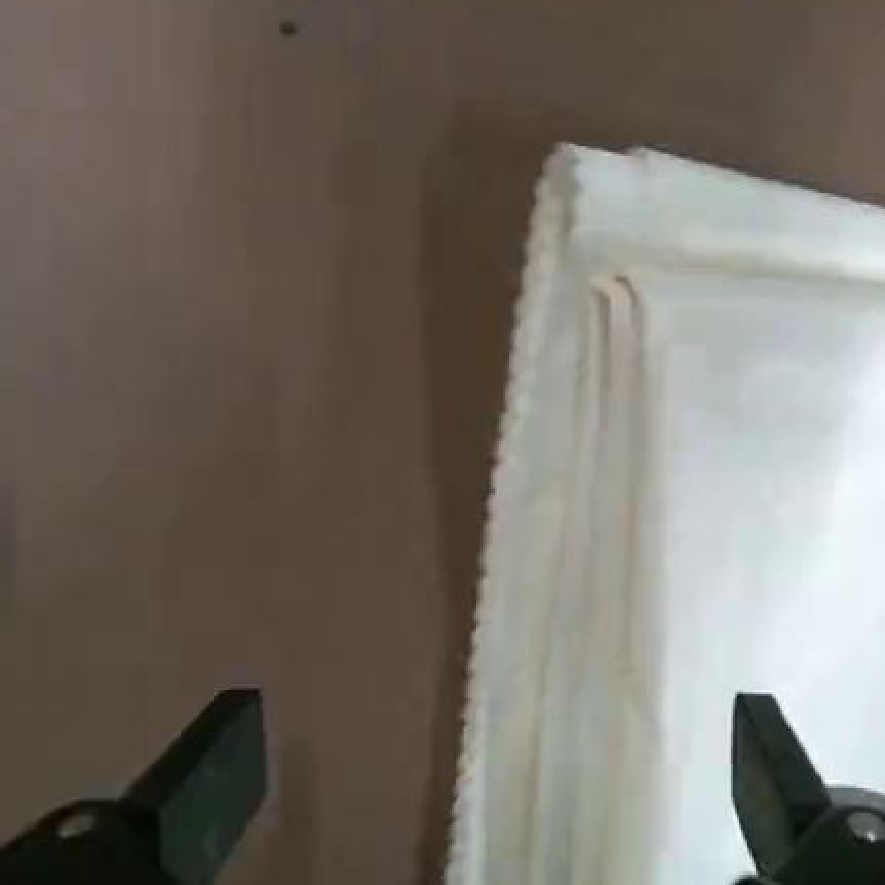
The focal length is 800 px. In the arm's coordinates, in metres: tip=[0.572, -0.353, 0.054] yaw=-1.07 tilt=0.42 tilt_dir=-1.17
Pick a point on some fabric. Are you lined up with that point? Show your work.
Fabric: pixel (844, 456)
Spot straight below the gripper: (434, 614)
Offset right in the picture ≈ 0.113 m
Offset up in the picture ≈ 0.036 m
Picture right, in the arm's axes = (cos(yaw), sin(yaw)) = (cos(-1.07), sin(-1.07)) = (0.480, -0.877)
Picture up, in the arm's axes = (-sin(yaw), cos(yaw)) = (0.877, 0.480)
Move = offset right · picture right + offset up · picture up = 0.113 · (0.480, -0.877) + 0.036 · (0.877, 0.480) = (0.086, -0.082) m
New position = tip + move = (0.572, -0.353) + (0.086, -0.082) = (0.658, -0.435) m
Distance to move = √(0.086² + (-0.082)²) = 0.119 m
Lined up (within 0.02 m)? 0.119 ≥ 0.02, so no
